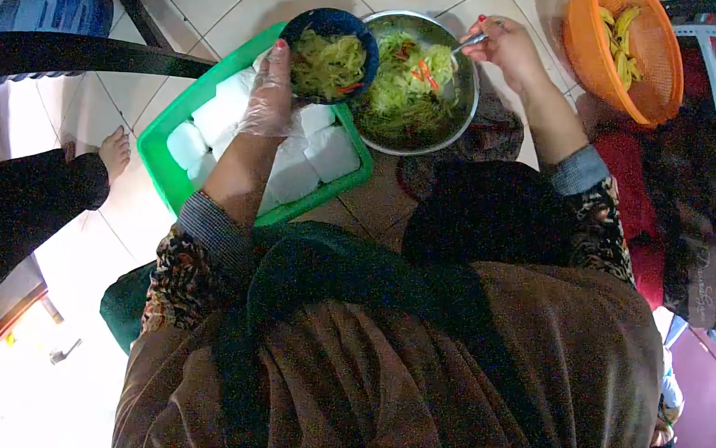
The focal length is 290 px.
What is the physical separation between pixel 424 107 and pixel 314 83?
245 mm

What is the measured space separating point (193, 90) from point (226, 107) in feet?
0.254

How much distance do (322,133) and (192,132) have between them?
281 millimetres

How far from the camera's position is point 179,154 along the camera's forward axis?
513 millimetres

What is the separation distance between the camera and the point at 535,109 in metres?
0.285

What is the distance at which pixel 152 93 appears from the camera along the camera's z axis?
0.510 metres

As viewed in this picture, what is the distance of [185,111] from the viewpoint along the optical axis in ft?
1.491

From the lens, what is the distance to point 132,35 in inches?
10.98

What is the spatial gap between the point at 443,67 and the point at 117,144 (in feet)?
2.471

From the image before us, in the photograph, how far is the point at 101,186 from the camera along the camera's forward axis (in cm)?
54.5

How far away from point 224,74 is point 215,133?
0.408 ft

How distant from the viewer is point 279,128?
1.008 feet

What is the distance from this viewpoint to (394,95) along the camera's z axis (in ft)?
1.560

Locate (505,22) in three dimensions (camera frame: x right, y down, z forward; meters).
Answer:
(0.197, -0.263, 0.274)

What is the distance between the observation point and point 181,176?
517 mm

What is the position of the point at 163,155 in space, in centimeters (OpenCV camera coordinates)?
(-40.4, -14.0, 48.9)

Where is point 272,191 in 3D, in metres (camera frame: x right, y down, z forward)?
(-0.153, -0.058, 0.502)
